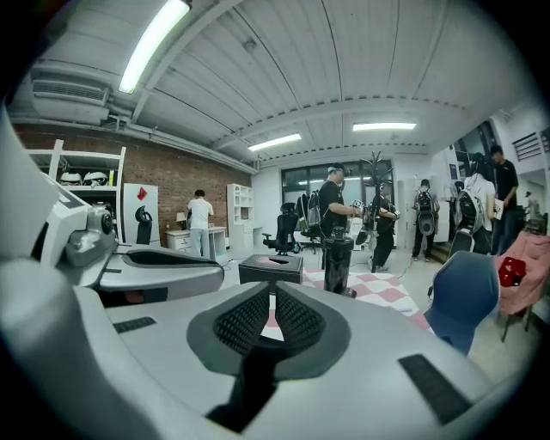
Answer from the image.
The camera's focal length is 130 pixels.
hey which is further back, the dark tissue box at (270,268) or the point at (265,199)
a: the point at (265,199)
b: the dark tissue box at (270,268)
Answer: a
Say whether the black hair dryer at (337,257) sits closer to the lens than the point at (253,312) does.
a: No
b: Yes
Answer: a
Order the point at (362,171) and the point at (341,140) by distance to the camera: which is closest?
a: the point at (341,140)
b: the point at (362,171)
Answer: a
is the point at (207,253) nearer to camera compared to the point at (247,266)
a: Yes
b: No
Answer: b
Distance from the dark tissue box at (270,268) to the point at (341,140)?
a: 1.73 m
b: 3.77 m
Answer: b
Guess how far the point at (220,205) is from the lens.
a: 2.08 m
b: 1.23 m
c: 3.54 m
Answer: c
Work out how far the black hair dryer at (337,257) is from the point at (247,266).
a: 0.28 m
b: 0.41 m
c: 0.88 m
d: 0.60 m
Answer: a
